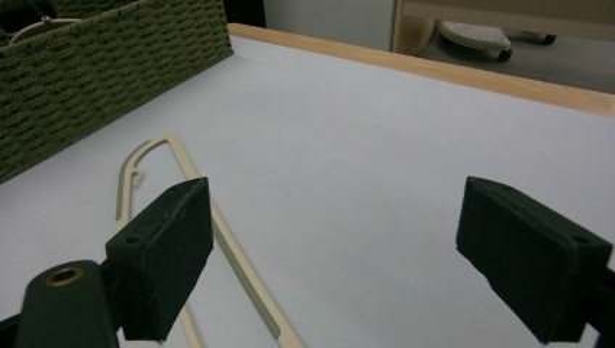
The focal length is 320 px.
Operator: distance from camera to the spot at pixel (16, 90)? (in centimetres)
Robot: 33.1 centimetres.
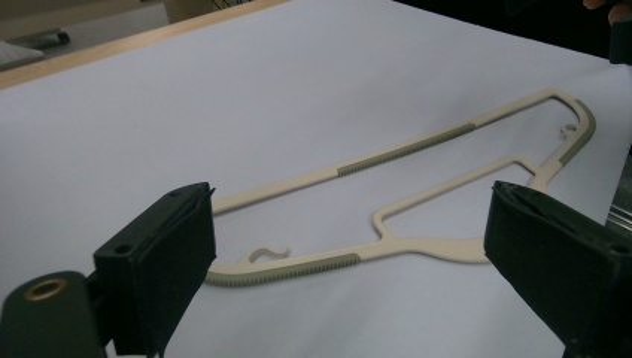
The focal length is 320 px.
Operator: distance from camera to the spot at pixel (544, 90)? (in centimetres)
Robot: 35.2 centimetres.
